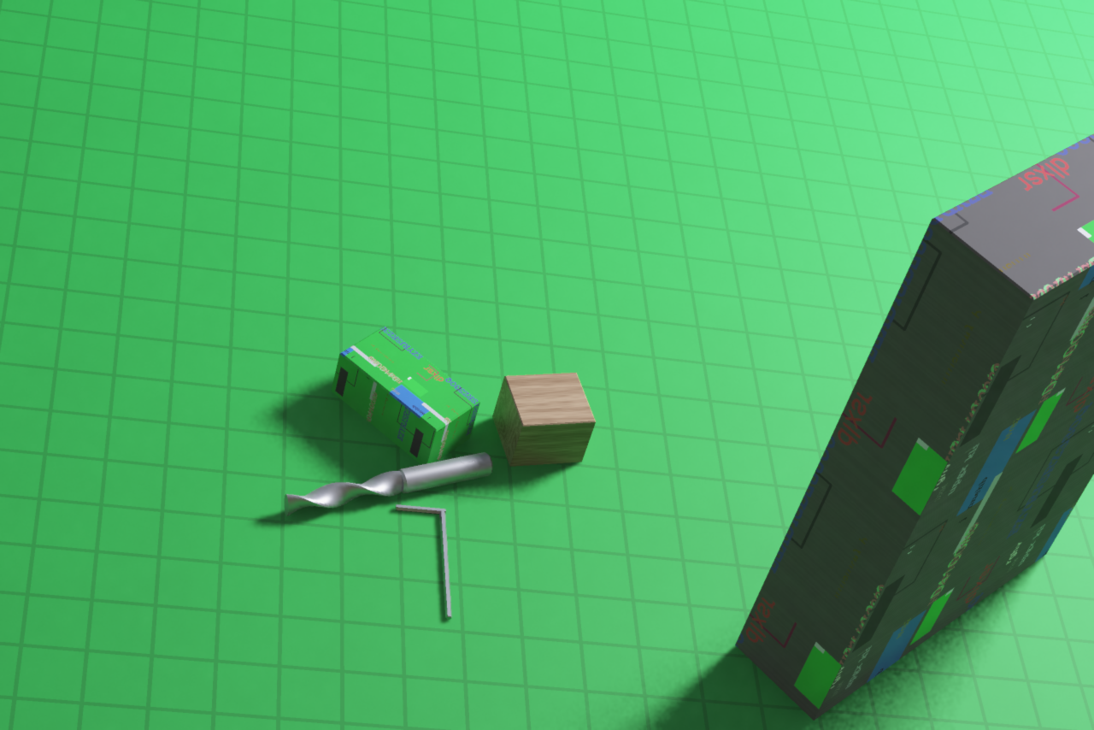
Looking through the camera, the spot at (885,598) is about ninety-nine centimetres away.
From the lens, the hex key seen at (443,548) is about one hundred seven centimetres away.
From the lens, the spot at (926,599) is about one hundred five centimetres away.
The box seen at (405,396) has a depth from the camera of one hundred ten centimetres.
